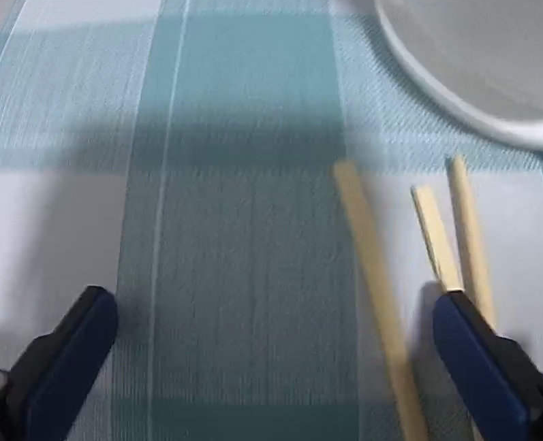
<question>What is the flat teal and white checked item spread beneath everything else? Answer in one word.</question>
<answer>Cloth</answer>
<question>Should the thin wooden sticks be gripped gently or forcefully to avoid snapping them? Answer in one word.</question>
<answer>Gently</answer>
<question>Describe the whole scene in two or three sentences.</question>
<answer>Three thin, pale wooden sticks lie on a teal and white checked cloth, toward the right side of the view. Part of a round white dish shows at the top right. Two dark blue and black gripper fingers reach in from the lower left and lower right.</answer>
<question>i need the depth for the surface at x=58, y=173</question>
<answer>0.132 m</answer>
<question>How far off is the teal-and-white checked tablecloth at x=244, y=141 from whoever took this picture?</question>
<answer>0.135 m</answer>
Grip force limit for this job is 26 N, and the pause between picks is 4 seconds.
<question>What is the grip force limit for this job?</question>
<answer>26 N</answer>
